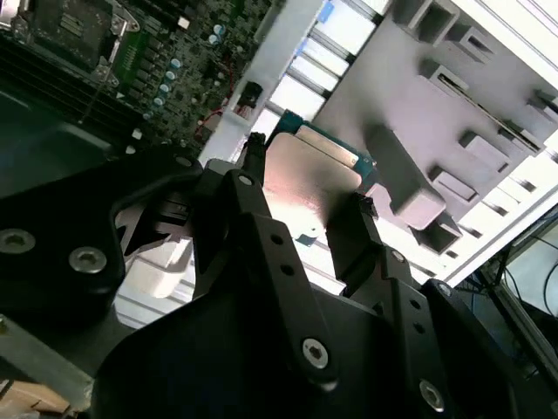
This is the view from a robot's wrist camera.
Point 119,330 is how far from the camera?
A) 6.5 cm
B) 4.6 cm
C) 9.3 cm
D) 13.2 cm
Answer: A)
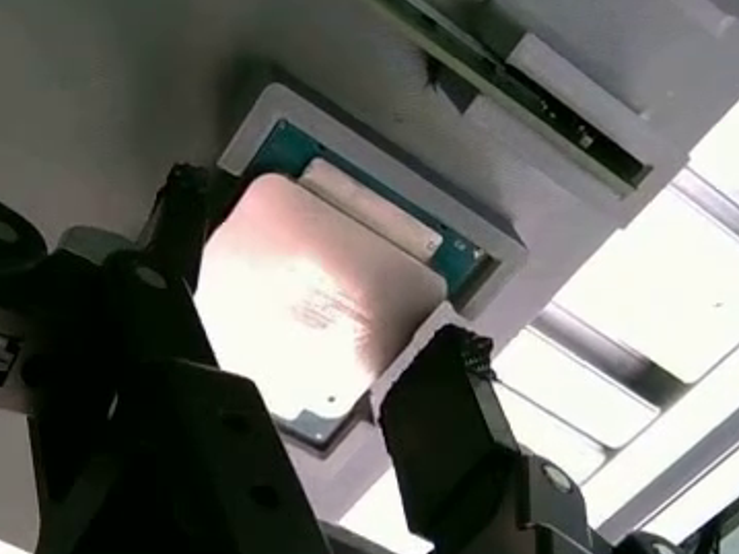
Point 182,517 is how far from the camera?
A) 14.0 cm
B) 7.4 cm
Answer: B)
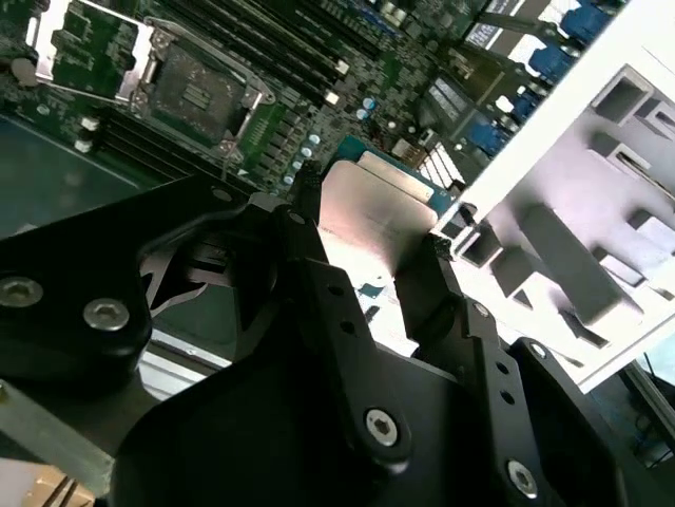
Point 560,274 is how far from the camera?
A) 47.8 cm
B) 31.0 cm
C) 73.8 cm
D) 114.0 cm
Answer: B)
